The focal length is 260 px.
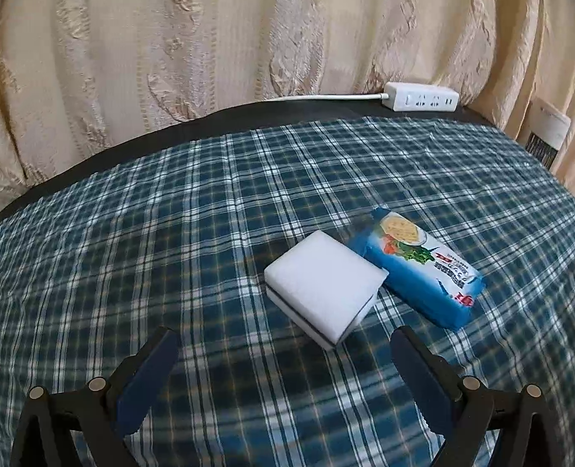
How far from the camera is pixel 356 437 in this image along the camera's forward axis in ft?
0.31

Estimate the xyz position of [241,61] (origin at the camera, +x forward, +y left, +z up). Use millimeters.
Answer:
(293, 62, 236)

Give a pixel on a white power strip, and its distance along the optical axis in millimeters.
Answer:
[422,101], 365 millimeters

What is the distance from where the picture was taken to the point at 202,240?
0.18m

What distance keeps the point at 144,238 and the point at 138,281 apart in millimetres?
43

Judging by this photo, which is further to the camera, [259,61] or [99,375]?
[259,61]

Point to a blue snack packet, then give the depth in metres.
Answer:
(424, 279), 0.131 metres

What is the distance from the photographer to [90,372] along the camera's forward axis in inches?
4.42

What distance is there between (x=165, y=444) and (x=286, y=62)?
418 millimetres

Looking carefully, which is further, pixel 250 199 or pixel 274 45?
pixel 274 45

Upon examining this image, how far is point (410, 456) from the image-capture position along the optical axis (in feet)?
0.27

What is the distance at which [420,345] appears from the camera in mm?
81

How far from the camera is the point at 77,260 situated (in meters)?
0.17

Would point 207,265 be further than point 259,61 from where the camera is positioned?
No

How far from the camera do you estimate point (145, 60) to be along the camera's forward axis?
24.3cm

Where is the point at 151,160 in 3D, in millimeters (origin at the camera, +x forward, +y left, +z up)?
(275, 164, 91)

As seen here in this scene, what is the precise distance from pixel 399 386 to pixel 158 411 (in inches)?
5.20

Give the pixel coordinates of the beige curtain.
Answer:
[241,43]

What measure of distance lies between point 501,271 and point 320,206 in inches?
6.40

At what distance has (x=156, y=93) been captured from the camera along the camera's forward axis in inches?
11.36
